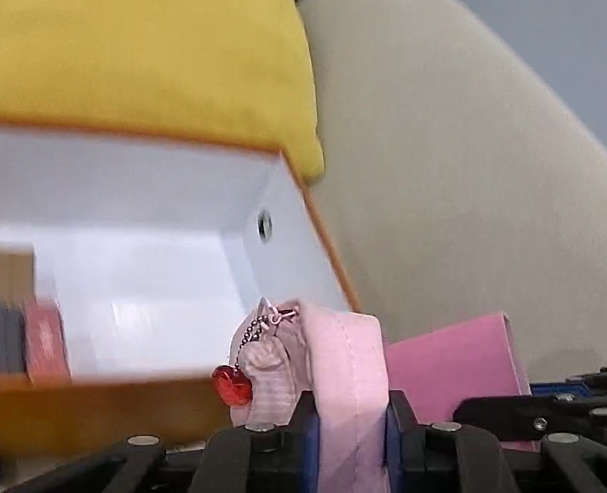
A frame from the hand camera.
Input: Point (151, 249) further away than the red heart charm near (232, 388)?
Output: Yes
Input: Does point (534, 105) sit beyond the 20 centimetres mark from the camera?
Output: Yes
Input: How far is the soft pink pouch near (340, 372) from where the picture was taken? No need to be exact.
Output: 14 centimetres
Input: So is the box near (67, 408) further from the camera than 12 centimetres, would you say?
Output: Yes
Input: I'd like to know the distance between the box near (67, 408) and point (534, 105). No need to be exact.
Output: 51 centimetres
